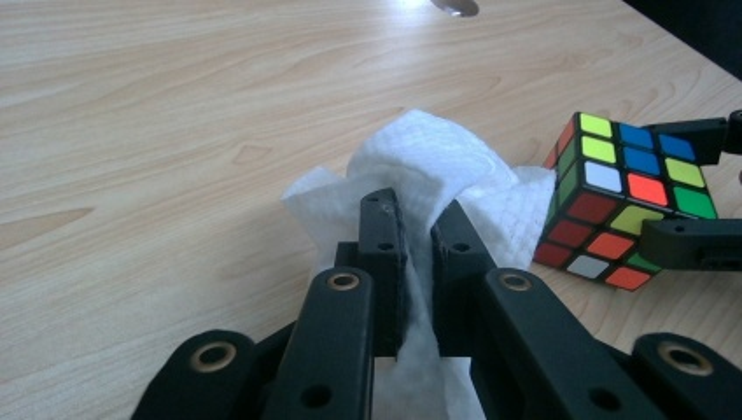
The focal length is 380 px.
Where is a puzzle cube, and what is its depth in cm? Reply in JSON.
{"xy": [629, 175], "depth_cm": 15.8}
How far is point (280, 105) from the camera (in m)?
0.22
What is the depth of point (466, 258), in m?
0.08
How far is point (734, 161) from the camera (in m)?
0.30
